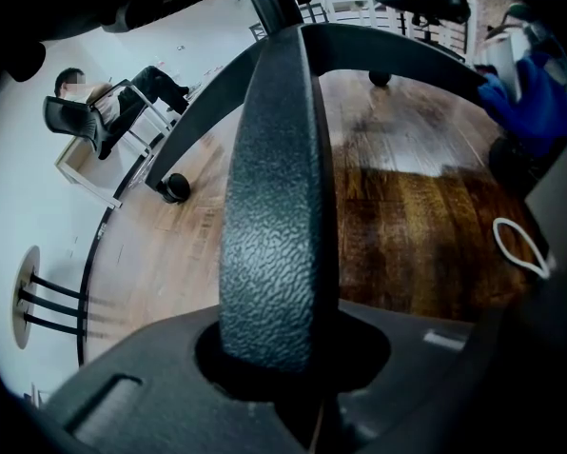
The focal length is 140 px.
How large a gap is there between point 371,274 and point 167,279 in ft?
0.961

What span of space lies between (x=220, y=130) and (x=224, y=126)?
0.094 feet

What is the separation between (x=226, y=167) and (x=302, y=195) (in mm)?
268

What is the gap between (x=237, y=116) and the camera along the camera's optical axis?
415 millimetres

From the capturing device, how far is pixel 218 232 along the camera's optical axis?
7.87 inches

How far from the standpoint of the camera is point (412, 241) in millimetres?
110

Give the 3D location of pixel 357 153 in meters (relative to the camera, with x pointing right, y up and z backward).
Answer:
(0.104, 0.104, -0.176)

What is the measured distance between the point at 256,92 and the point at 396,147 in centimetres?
20.1

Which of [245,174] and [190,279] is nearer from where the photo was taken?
[245,174]

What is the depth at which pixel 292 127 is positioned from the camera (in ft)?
0.215

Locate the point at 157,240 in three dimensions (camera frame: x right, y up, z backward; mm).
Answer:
(-280, -30, -260)

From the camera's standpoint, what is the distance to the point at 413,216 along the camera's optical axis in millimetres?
117

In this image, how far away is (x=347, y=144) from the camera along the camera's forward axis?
0.190 m

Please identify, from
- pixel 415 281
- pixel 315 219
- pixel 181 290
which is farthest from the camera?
pixel 181 290

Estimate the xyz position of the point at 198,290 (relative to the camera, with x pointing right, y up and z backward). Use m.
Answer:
(-0.115, -0.086, -0.170)

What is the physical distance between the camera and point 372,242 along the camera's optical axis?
4.91 inches

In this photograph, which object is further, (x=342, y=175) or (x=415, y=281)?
(x=342, y=175)

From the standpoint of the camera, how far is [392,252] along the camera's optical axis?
0.373 ft

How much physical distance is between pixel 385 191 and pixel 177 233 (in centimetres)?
33.8

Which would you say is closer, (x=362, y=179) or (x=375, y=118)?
(x=362, y=179)

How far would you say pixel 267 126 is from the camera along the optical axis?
69 mm

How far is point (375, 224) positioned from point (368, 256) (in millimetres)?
35

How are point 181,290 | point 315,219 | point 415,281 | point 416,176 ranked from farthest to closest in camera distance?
point 181,290, point 416,176, point 415,281, point 315,219
